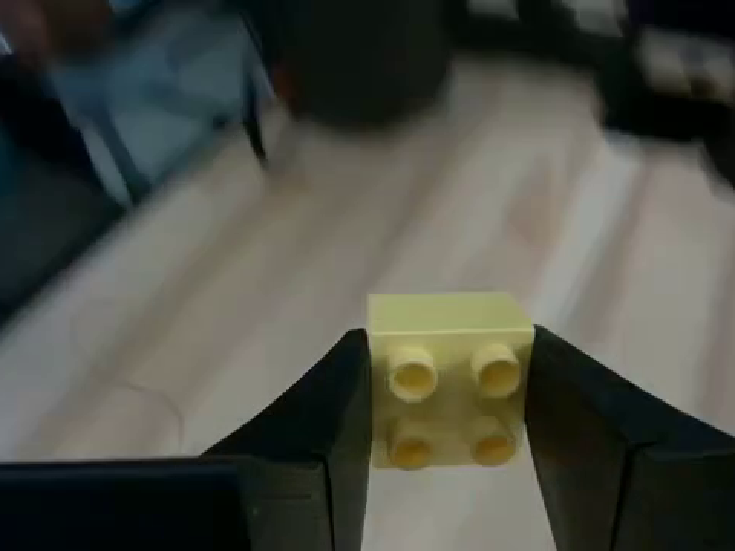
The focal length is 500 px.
extra camera distance the surface at (651, 45) compared to the yellow brick at pixel (449, 377) ... 23 millimeters.
the surface at (625, 312) vs the surface at (302, 140) closest ... The surface at (625, 312).
viewer distance to the surface at (28, 257) ... 361 millimeters.
